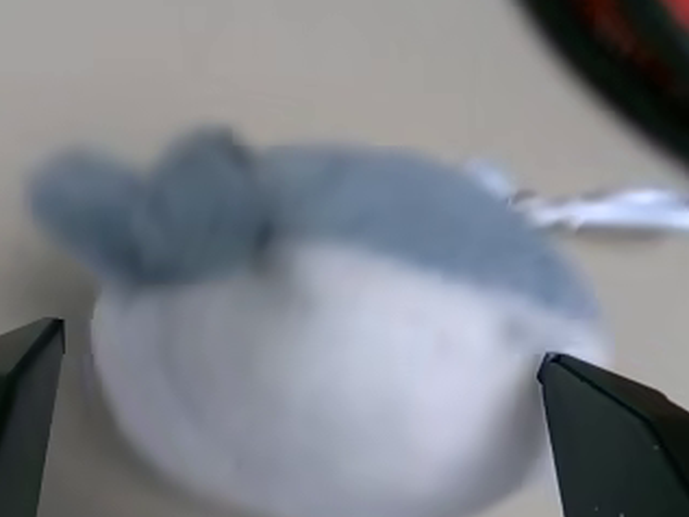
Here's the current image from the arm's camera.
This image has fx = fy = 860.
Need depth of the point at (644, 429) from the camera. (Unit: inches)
4.0 inches
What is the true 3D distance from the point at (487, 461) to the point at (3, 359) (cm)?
7.2 centimetres
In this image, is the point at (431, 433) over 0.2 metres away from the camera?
no
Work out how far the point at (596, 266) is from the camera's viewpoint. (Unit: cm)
22.4 centimetres
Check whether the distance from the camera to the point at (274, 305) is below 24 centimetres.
yes
